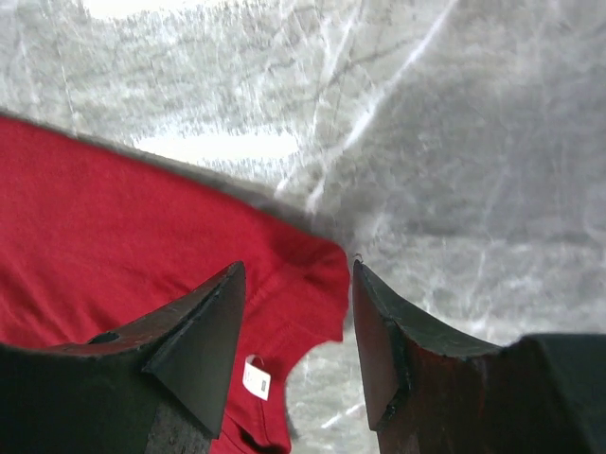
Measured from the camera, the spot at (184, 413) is 0.08 m away.
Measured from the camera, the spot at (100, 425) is 0.06 m away.
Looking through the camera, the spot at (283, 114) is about 0.15 m away.
